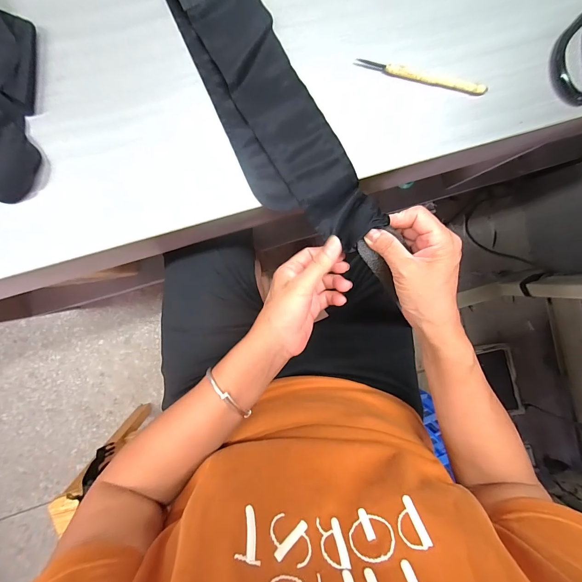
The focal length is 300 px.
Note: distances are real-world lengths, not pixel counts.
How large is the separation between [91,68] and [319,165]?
0.243m

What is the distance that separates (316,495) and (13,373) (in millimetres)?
1163

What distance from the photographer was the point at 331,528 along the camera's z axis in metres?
0.227

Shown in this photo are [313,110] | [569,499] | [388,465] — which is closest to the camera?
[388,465]

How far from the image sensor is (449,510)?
8.98 inches

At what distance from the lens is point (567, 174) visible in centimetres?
88.1

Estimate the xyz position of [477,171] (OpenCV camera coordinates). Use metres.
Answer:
(0.473, -0.303, 0.768)

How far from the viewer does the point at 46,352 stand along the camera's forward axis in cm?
97.9

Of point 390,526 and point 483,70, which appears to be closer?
point 390,526

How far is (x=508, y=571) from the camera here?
0.612 ft

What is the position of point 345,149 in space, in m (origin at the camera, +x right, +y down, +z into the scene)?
(0.057, -0.149, 0.318)

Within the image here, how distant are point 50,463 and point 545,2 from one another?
1.531m

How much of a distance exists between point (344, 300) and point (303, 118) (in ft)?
0.648

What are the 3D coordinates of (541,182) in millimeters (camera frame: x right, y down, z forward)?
(812, -351, 985)

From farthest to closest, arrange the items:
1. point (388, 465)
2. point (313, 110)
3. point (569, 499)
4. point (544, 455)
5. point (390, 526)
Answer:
1. point (544, 455)
2. point (569, 499)
3. point (313, 110)
4. point (388, 465)
5. point (390, 526)

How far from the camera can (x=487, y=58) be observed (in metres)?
0.335

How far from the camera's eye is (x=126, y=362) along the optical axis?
1002 millimetres

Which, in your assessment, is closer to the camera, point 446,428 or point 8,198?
point 8,198

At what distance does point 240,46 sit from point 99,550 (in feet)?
1.456

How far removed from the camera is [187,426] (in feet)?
0.980

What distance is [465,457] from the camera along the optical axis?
1.095 ft

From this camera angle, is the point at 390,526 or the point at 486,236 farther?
the point at 486,236

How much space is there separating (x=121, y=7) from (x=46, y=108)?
123mm
